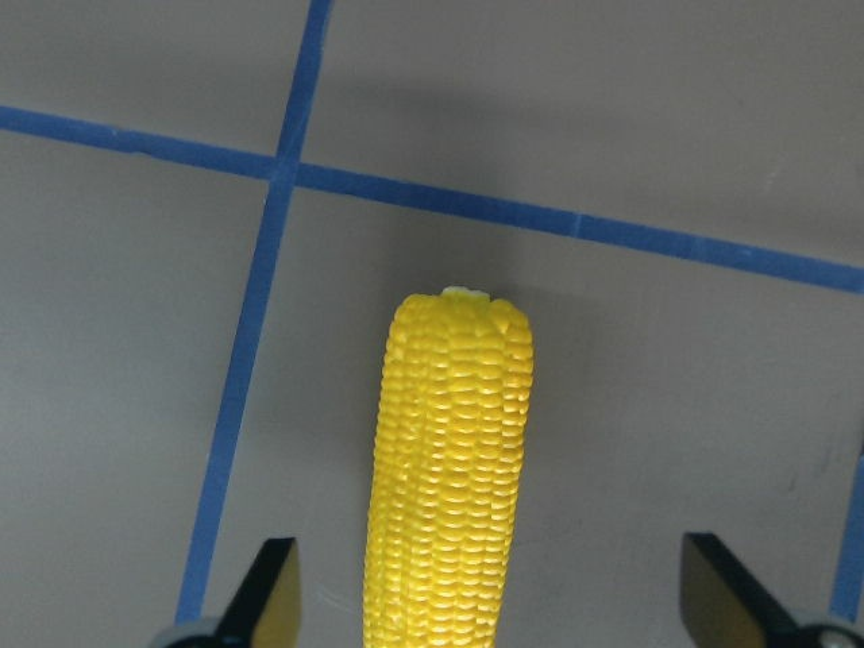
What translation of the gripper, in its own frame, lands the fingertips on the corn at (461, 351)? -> 0.005 m to the left / 0.046 m up / 0.037 m forward
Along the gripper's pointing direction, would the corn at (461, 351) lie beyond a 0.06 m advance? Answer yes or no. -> no
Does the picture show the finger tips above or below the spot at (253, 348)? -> below
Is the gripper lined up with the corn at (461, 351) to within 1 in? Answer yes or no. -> no
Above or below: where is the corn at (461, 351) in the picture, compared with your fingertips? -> above
